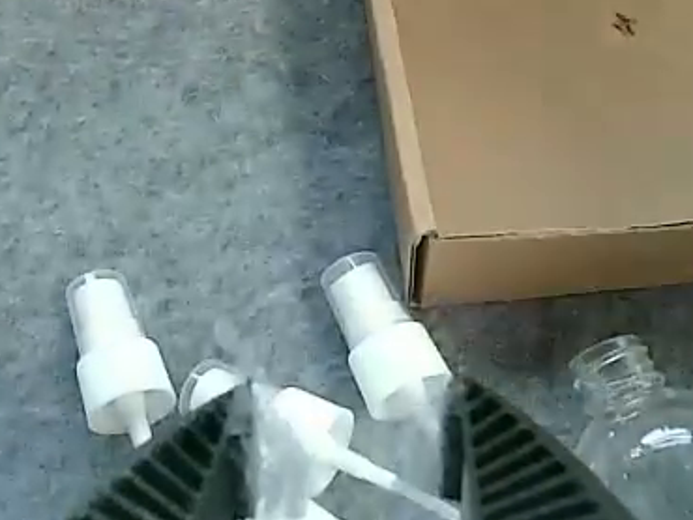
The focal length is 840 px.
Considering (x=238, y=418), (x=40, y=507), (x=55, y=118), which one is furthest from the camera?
(x=55, y=118)

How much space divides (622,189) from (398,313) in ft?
0.26

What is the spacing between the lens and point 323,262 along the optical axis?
24.0 centimetres

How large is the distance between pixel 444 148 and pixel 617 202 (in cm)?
5.1

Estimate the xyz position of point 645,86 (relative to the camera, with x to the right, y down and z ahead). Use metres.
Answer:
(0.090, -0.052, 0.263)

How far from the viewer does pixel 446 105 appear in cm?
26.1

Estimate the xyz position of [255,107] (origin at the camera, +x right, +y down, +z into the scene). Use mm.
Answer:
(-28, -48, 265)

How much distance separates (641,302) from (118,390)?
13.9cm

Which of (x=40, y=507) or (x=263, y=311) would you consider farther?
(x=263, y=311)

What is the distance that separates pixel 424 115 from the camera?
0.26m

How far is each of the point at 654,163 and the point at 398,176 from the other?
82 millimetres

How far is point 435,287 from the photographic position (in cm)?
22.1

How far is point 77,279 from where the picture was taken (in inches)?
8.91

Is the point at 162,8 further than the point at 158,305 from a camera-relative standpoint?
Yes

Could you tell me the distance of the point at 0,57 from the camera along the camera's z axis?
0.28 metres

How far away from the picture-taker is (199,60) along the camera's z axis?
0.27m

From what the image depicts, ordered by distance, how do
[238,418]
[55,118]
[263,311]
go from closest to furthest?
[238,418] < [263,311] < [55,118]

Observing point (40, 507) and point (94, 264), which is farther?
point (94, 264)

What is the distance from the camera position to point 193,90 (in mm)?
269

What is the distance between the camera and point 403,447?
0.706 ft

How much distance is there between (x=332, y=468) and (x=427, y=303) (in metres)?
0.05

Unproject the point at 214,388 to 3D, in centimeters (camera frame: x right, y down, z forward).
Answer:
(-3.4, 3.3, 21.8)

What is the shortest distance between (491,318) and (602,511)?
0.13 m
